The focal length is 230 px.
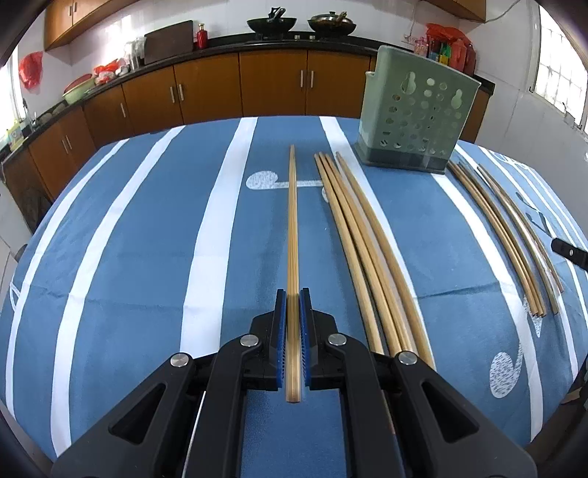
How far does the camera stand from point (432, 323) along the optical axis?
126 mm

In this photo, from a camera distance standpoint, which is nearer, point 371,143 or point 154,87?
point 371,143

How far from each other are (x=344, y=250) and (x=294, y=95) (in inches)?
50.97

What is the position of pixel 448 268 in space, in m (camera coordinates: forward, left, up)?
(0.156, -0.129, -0.025)

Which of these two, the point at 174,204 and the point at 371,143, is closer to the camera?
the point at 174,204

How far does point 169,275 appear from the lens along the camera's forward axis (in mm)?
147

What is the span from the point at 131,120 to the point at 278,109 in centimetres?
97.0

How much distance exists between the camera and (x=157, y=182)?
224mm

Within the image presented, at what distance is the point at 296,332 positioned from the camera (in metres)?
0.106

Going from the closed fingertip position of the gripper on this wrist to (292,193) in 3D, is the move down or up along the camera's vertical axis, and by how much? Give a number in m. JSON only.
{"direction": "up", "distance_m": 0.073}

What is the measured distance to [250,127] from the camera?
1.030 ft

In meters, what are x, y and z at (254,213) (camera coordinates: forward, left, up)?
(0.191, 0.033, 0.021)

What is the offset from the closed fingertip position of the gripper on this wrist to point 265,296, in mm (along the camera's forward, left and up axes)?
(11, 17, -2)

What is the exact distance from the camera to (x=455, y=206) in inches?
8.21

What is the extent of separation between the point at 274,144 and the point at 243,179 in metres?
0.084

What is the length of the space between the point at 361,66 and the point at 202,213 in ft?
4.501

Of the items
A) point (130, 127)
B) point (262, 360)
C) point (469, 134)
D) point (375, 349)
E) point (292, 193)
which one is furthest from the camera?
point (469, 134)

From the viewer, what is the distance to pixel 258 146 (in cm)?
27.2

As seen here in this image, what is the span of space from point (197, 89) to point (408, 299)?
1406 millimetres

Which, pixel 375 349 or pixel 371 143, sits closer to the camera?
pixel 375 349

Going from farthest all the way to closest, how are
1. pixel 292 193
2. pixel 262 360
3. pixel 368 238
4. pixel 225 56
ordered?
pixel 225 56, pixel 292 193, pixel 368 238, pixel 262 360

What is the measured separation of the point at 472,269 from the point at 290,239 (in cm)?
16.3

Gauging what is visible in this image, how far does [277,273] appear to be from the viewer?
15.3 cm

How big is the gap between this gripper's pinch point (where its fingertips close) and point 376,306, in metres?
0.056

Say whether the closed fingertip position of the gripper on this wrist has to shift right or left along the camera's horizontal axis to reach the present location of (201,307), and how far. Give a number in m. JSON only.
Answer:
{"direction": "left", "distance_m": 0.059}

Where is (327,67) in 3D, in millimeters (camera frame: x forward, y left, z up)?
(1016, -198, 974)

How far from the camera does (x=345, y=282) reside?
149 millimetres
